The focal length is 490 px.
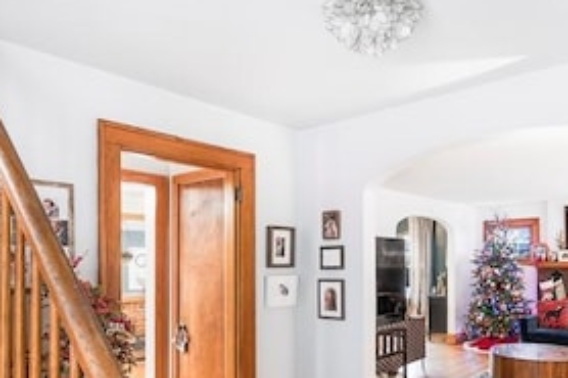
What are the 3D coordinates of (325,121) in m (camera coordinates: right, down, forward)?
(0.34, -0.45, 3.56)

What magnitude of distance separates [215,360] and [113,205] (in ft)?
4.15

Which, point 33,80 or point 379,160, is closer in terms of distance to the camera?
point 33,80

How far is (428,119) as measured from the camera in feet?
9.84

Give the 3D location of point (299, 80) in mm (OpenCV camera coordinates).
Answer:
(120, -571, 2825)

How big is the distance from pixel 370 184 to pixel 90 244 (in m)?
1.74

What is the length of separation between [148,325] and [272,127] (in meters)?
1.89

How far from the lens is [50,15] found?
2.30m

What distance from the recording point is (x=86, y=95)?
2797 mm

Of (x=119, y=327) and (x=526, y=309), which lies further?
(x=526, y=309)

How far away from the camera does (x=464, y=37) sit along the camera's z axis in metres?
2.21

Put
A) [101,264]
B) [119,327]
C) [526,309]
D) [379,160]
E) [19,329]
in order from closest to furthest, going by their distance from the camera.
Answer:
[19,329] → [119,327] → [101,264] → [379,160] → [526,309]

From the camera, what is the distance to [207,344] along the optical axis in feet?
11.0

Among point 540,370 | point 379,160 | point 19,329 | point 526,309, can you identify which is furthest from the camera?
point 526,309

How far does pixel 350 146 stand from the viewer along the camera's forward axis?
3.44 m

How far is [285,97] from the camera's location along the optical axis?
122 inches

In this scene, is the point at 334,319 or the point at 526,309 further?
the point at 526,309

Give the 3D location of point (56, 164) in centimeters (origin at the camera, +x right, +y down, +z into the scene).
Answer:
(-109, -9, 263)

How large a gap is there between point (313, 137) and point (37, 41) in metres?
1.79

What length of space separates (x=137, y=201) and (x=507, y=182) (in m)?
5.00

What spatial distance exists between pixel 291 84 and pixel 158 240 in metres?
1.81

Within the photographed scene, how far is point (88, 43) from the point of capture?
8.39ft

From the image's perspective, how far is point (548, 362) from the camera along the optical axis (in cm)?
438
